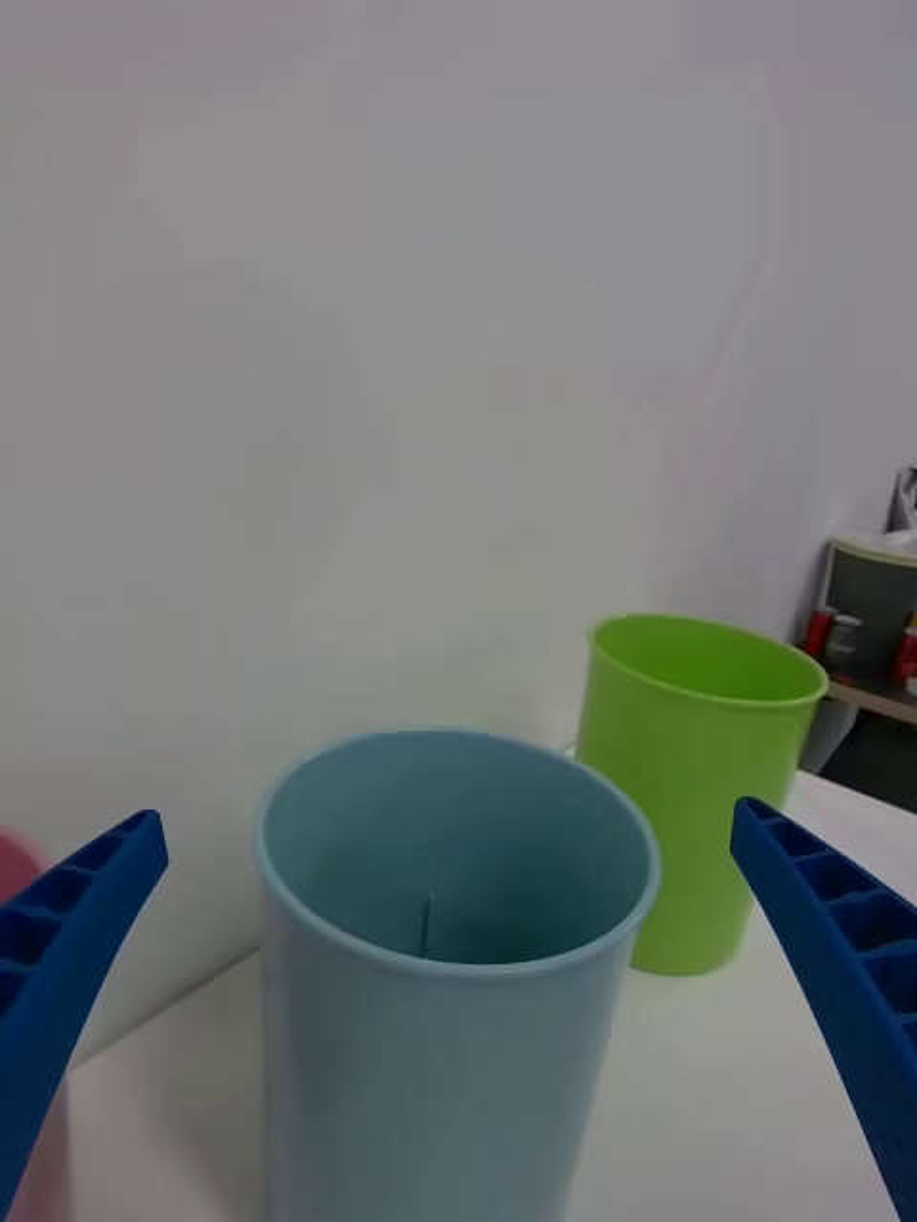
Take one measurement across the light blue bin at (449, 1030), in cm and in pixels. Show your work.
Real size ≈ 13.4 cm
Edge pixels: (262, 976), (621, 976)
Size in the image = 621 − 262 = 359 px
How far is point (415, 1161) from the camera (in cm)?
27.1
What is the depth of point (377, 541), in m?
0.492
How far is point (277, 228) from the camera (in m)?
0.376
